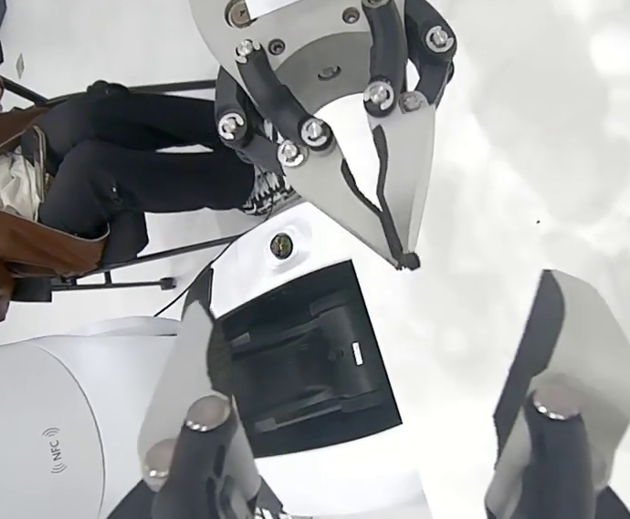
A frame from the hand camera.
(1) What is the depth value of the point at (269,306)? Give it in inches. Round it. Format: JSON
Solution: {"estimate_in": 29}
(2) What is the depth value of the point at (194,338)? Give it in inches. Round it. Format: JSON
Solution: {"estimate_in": 4}
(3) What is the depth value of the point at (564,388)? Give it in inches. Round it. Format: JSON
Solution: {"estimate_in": 3}
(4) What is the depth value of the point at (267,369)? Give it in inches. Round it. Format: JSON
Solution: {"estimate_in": 29}
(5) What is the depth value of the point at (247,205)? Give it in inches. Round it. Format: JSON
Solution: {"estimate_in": 45}
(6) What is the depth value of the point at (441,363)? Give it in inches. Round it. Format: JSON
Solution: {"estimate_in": 13}
